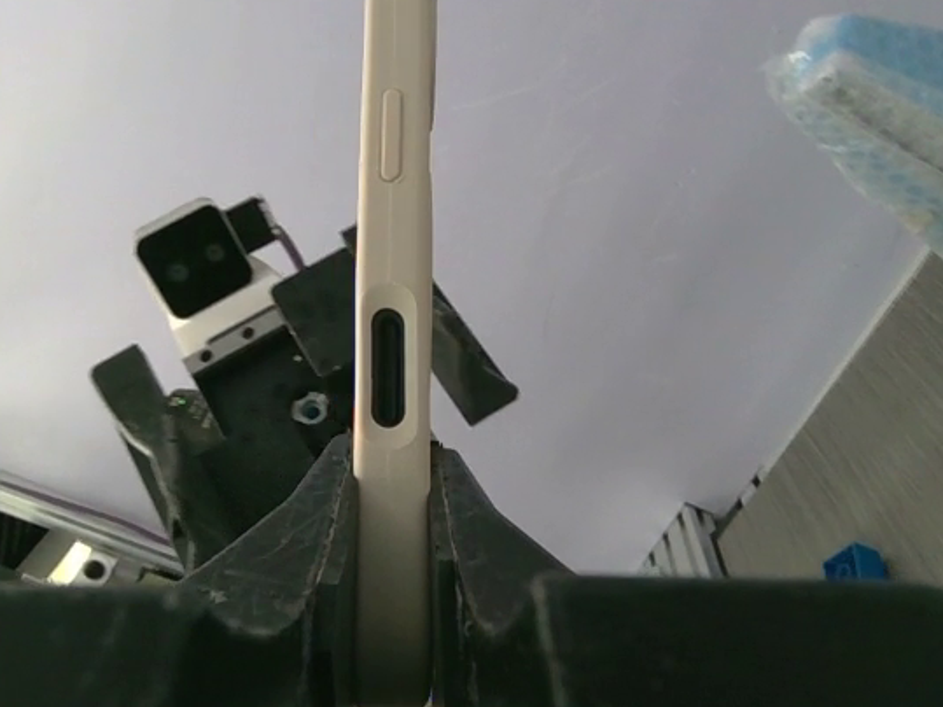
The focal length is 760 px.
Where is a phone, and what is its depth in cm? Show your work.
Pixel: (394, 191)
Endpoints: (356, 327), (431, 328)
Apparent span = √((431 - 356)² + (328 - 327)²) = 75 px
True span ≈ 1.2 cm
Depth = focal length × true span / apparent span = 760 × 1.2 / 75 = 12.2 cm
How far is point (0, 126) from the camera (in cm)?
67.8
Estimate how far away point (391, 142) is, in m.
0.13
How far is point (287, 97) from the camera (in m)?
0.64
